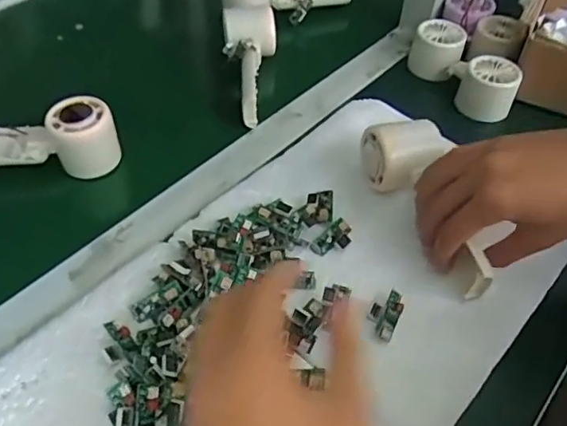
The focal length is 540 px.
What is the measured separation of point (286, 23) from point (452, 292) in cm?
41.8

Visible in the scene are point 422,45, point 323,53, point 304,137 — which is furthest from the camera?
point 323,53

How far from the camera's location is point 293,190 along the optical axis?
0.48 m

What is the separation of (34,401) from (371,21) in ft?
1.92

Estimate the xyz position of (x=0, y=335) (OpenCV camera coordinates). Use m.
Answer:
(-0.204, 0.088, 0.388)

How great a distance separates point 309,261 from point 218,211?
9.1 centimetres

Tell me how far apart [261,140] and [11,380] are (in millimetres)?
295

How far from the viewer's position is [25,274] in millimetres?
523

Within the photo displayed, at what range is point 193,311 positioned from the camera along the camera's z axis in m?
0.39

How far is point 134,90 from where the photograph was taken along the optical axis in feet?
3.06

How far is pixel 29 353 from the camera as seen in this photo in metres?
0.37

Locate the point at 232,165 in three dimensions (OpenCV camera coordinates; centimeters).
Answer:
(-4.7, -4.4, 50.2)

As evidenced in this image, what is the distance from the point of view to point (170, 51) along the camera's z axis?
0.91 m

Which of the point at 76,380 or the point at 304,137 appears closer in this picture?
the point at 76,380

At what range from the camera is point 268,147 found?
52.4cm

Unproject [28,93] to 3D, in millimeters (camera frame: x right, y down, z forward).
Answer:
(-427, -199, 902)

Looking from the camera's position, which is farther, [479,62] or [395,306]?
[479,62]

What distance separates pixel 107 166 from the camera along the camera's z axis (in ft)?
1.64

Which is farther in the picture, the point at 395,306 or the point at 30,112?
the point at 30,112

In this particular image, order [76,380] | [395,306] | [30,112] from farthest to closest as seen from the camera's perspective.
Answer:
[30,112] → [395,306] → [76,380]

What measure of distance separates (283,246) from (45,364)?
0.614 ft

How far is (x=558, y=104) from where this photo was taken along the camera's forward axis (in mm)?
562

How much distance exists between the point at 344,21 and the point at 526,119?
0.851 feet
